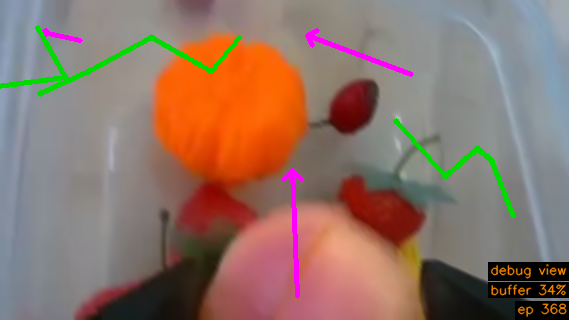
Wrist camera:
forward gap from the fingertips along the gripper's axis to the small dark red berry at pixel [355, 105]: 8 cm.
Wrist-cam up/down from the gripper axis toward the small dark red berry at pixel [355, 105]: Up.
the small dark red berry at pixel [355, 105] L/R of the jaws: Right.
